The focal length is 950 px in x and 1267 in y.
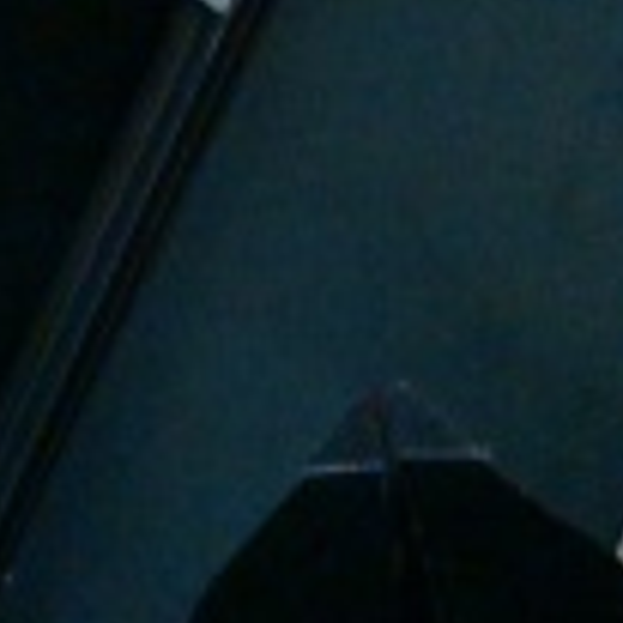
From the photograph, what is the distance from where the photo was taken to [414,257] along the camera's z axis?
32.7 cm

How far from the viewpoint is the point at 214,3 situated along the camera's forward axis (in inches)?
13.09

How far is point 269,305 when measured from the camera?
1.096ft

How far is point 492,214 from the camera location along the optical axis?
323 millimetres

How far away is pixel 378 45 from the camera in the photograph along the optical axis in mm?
339

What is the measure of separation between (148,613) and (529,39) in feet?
0.654

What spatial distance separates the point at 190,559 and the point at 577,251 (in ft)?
0.503

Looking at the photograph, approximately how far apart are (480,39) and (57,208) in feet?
0.501

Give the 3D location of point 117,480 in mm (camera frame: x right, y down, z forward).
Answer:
(-68, 45, 336)

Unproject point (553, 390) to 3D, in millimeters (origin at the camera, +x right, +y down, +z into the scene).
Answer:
(80, 19, 312)

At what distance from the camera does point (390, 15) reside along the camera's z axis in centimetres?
33.9

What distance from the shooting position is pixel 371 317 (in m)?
0.327

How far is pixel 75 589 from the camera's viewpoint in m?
0.334

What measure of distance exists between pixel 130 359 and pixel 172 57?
82 mm

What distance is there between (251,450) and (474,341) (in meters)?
0.081

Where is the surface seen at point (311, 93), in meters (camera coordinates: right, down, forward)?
(0.000, -0.059, 0.341)

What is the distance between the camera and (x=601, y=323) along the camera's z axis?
1.024ft
